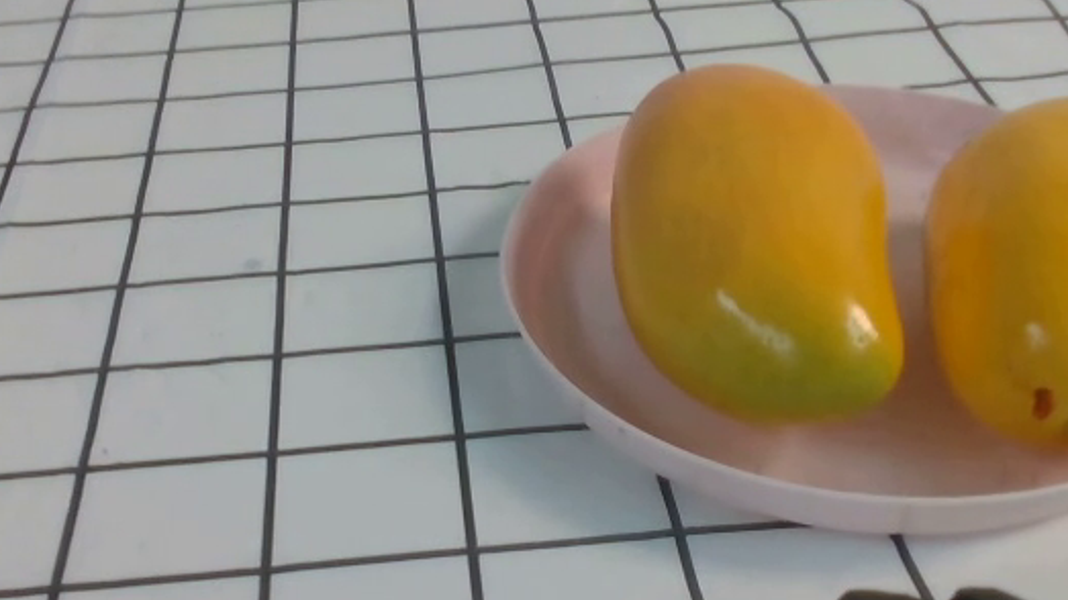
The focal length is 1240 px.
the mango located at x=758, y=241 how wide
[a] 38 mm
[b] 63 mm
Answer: [b] 63 mm
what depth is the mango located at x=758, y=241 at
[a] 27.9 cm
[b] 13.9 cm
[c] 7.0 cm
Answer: [a] 27.9 cm
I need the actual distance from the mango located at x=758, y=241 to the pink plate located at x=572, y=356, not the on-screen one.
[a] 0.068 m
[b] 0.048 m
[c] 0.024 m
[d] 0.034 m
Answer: [a] 0.068 m
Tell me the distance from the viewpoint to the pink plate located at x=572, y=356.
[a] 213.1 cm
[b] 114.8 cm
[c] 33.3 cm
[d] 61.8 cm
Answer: [c] 33.3 cm
